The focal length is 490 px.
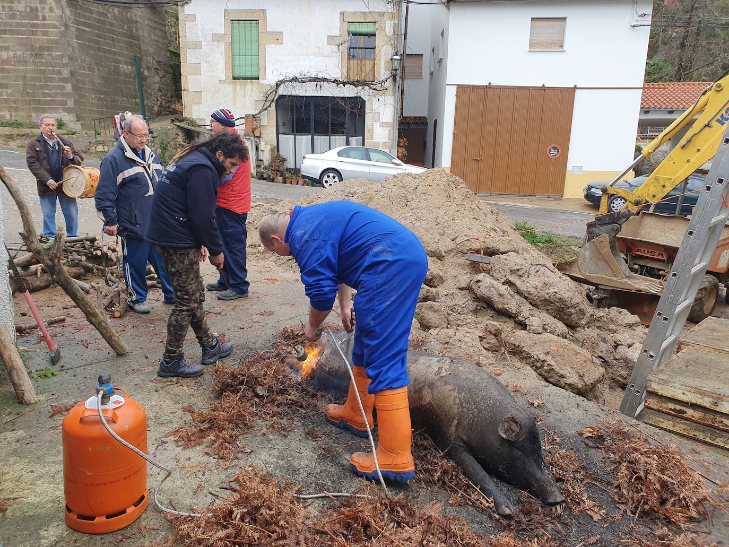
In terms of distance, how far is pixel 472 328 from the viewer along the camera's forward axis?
5.21 metres

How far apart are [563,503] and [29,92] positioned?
20430mm

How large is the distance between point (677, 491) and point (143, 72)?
22286 mm

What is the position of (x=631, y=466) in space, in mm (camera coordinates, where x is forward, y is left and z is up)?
(2867, -1551, -1118)

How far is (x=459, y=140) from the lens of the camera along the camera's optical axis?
1822 centimetres

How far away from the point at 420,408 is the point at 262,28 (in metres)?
17.3

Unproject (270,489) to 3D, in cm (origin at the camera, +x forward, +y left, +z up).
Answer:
(239, 46, -105)

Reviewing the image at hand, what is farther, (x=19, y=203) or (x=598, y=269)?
(x=598, y=269)

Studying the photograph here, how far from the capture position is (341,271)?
9.29 feet

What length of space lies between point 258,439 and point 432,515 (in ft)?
3.90

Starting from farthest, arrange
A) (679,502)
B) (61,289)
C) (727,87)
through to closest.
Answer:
(727,87) > (61,289) > (679,502)

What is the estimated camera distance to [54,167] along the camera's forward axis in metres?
7.07

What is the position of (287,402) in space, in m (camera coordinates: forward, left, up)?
(3.44, 0.54, -0.90)

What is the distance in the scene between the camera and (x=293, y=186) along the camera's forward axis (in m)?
15.6

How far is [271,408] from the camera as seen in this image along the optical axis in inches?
131

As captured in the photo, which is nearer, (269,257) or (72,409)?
(72,409)

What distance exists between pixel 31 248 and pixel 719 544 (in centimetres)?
452

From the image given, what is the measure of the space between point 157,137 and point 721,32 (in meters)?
29.4

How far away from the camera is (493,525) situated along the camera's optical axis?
2521 millimetres

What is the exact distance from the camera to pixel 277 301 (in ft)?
19.1

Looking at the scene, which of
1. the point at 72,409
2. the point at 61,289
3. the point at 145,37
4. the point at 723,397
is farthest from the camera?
the point at 145,37

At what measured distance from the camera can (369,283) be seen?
2.63 meters

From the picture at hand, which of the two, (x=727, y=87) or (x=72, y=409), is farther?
(x=727, y=87)
